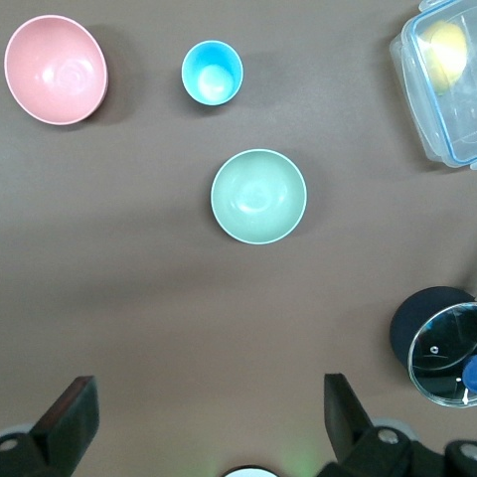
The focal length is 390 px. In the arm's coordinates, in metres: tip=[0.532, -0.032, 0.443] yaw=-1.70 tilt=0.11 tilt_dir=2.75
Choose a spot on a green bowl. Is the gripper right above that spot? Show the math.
Green bowl: pixel (258, 189)
Going straight down, the gripper lands at: (236, 216)
Error right in the picture: about 0.035 m
Error up in the picture: about 0.042 m
Picture right, in the arm's axes = (cos(yaw), sin(yaw)) = (cos(-1.70), sin(-1.70)) = (-0.129, -0.992)
Picture up, in the arm's axes = (-sin(yaw), cos(yaw)) = (0.992, -0.129)
Move = error right * picture right + error up * picture up = 0.035 * (-0.129, -0.992) + 0.042 * (0.992, -0.129) = (0.037, -0.040) m
New position = tip + move = (0.532, -0.032) + (0.037, -0.040) = (0.569, -0.072) m
Length of the move = sqrt(0.037^2 + (-0.040)^2) = 0.054 m
Lined up (within 0.02 m)? 0.054 >= 0.02, so no
